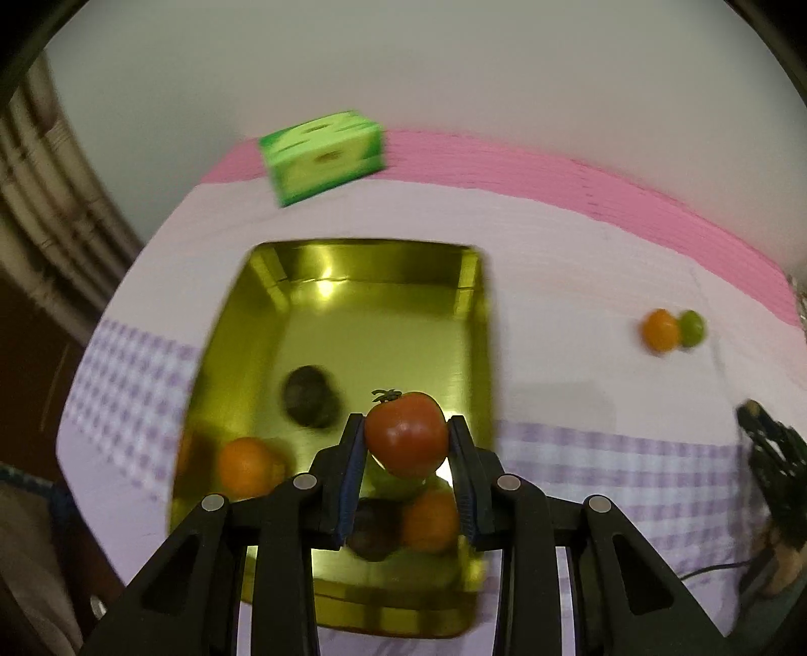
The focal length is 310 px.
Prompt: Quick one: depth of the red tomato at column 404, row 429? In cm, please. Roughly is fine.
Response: 10

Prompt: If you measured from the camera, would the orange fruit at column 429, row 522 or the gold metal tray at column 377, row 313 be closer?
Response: orange fruit

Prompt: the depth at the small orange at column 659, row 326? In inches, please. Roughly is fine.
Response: 8

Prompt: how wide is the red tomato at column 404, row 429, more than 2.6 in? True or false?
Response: false

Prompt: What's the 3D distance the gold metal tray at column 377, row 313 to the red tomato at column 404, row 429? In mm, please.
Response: 137

